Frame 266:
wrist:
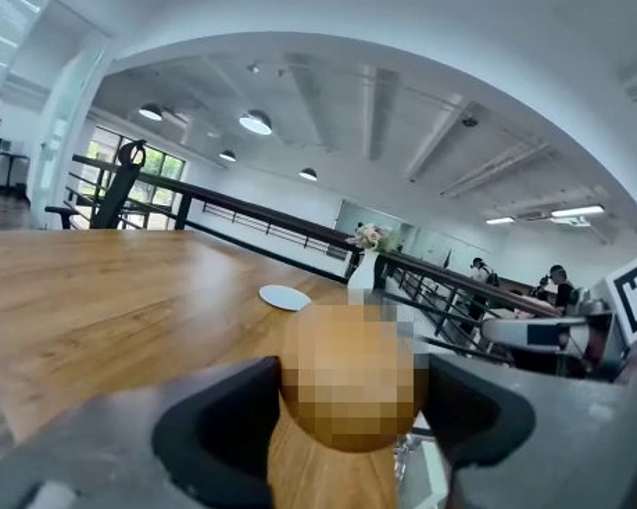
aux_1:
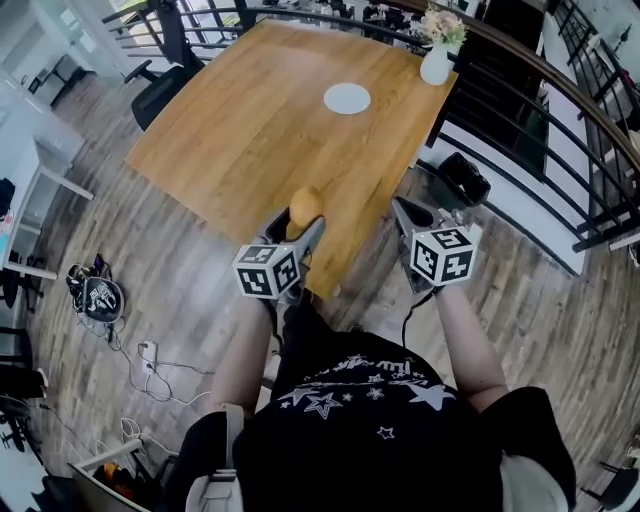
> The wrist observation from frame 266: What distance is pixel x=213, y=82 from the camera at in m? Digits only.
3.59
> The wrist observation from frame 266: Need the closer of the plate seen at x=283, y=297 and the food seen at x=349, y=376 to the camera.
food
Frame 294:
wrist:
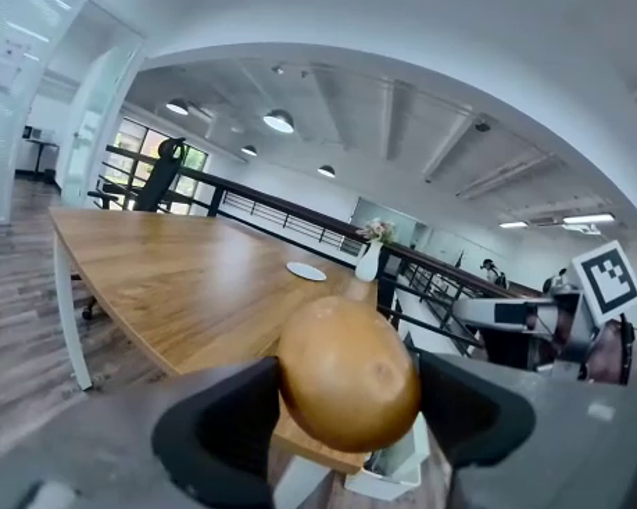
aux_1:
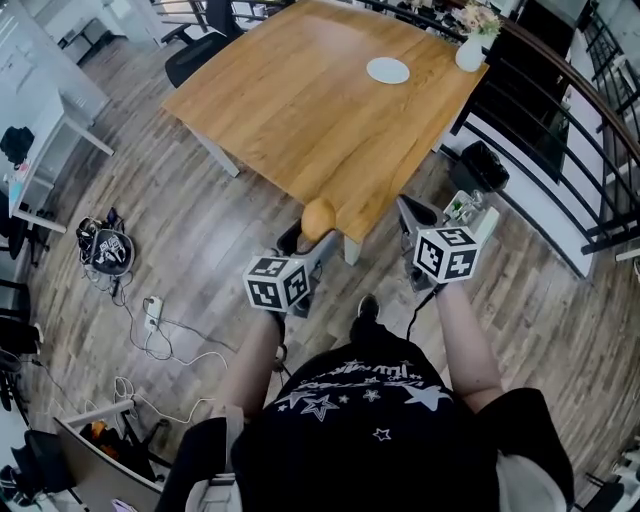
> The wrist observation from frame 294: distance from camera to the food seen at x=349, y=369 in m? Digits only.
0.09
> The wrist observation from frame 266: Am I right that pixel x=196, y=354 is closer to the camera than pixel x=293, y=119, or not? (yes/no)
Yes.
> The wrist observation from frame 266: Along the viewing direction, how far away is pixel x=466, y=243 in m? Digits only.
4.97
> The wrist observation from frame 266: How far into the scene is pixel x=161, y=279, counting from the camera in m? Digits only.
0.46
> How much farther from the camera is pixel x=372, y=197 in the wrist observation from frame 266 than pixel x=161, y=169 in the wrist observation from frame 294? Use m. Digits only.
4.38
